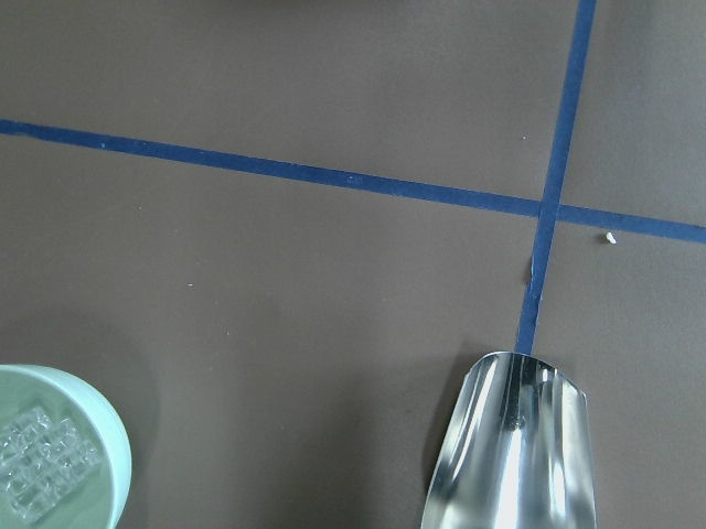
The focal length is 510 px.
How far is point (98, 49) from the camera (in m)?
0.33
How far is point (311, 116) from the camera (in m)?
0.32
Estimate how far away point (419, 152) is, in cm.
31.6
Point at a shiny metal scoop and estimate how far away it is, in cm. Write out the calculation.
Position in the image: (513, 465)
Endpoints: (444, 440), (589, 440)
Size in the image = 589 - 444 = 145 px
Real size ≈ 8.7 cm
Depth = focal length × real size / size in the image = 510 × 8.7 / 145 = 30.6 cm
